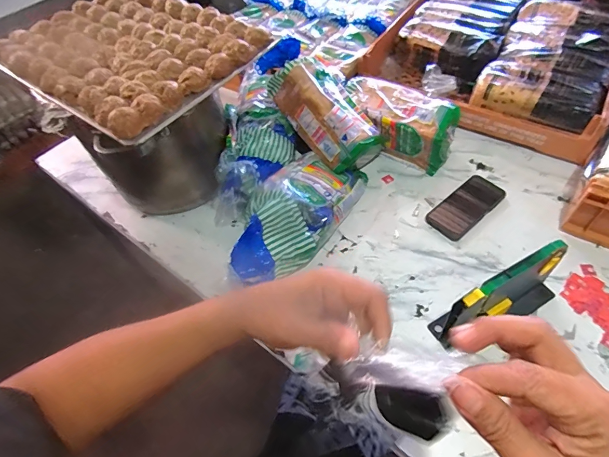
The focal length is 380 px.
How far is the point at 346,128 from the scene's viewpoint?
772 millimetres

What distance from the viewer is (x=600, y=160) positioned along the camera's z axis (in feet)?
2.16

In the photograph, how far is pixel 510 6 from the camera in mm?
1035

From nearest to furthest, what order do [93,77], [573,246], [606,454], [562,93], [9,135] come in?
[606,454], [93,77], [573,246], [562,93], [9,135]

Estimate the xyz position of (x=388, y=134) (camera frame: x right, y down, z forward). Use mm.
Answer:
(182, -205, 822)

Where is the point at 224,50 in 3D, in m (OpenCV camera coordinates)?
(-0.132, -0.292, 0.624)

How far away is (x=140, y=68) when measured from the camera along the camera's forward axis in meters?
0.62

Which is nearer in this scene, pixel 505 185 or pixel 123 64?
pixel 123 64

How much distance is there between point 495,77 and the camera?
830 mm

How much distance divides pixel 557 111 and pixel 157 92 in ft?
2.55

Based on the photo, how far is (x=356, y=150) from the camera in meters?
0.78

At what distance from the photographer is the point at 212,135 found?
823 mm

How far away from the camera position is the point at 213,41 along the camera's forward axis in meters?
0.67

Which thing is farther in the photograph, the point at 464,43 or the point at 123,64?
the point at 464,43

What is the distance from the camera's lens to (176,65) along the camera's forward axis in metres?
0.64

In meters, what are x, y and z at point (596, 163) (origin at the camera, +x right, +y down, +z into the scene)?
(0.526, -0.117, 0.668)

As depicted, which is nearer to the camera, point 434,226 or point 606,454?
point 606,454

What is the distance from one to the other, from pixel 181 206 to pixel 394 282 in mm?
479

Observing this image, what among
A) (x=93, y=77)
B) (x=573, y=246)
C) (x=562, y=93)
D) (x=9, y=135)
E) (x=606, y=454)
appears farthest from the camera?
(x=9, y=135)

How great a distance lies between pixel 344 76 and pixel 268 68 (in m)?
0.18

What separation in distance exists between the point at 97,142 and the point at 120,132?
0.14 metres

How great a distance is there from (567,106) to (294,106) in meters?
0.57

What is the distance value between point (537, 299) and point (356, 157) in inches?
16.62
